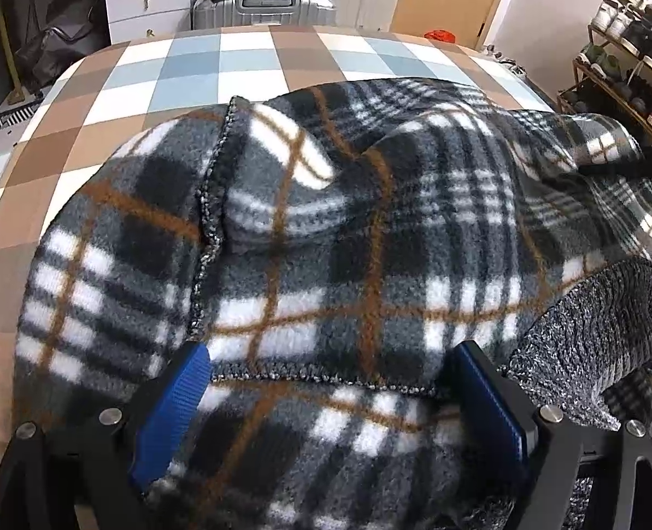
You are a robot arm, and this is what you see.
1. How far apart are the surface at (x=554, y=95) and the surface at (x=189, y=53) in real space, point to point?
Just about 173.5 cm.
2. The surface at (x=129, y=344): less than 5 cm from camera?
no
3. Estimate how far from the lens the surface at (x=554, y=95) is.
It's 124.8 cm away.
